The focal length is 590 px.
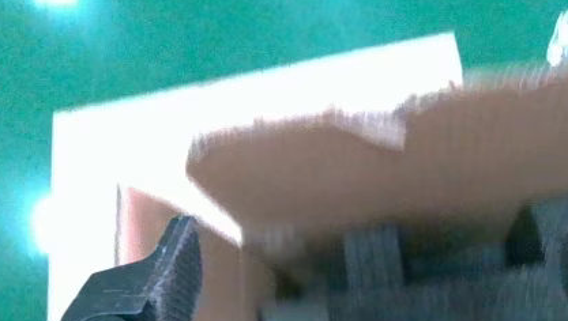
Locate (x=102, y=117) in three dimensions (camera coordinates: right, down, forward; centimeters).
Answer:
(-14.2, -3.3, 49.1)

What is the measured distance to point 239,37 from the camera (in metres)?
0.485

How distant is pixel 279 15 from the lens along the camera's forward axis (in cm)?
48.1

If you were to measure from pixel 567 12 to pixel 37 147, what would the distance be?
0.423 meters

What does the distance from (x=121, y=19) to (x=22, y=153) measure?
0.135m

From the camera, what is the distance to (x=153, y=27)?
1.654 ft

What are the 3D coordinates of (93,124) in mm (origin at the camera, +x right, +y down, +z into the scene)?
(-150, -28, 491)

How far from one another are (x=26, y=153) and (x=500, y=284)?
39.8 cm

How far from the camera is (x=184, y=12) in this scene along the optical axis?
0.502 meters

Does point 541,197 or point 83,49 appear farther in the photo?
point 83,49

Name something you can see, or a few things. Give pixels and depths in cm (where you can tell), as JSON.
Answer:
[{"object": "carton", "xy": [443, 144]}, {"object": "foam bar", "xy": [418, 314], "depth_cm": 25.0}]

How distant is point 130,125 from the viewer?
0.483 metres

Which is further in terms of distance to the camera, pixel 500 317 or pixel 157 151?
pixel 157 151

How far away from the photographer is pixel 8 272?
0.474 meters

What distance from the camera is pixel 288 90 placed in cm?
46.0

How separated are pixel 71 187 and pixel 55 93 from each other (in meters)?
0.083

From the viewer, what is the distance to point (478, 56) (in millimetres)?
435
